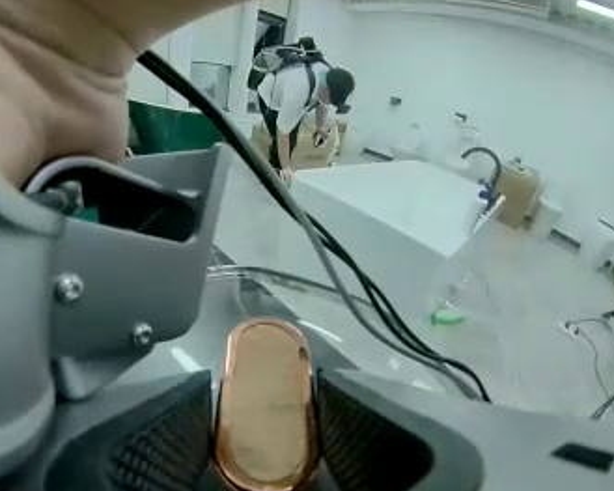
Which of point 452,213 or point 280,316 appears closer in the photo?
point 280,316

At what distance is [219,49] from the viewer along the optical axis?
3.07 metres

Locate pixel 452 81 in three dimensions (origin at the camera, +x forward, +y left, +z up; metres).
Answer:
(3.696, -2.244, 2.410)

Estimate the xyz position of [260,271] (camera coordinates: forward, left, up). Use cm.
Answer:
(25.4, 4.2, -2.4)

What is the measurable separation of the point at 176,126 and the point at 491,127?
413.3 centimetres

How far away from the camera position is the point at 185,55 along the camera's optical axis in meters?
2.69

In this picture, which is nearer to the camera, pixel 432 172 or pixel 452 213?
pixel 452 213

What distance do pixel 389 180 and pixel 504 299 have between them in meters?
1.23

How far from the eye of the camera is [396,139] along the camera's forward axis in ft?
14.88

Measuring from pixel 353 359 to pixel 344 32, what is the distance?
5.48 m

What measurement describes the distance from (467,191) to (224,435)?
192.1 centimetres

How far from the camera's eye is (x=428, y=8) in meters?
3.22

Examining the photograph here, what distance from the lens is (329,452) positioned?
0.224 ft

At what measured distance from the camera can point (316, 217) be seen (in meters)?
1.16

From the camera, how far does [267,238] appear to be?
71.47 inches

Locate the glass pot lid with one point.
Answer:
(264, 415)

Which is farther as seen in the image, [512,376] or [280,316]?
[512,376]

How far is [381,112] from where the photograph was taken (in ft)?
14.98
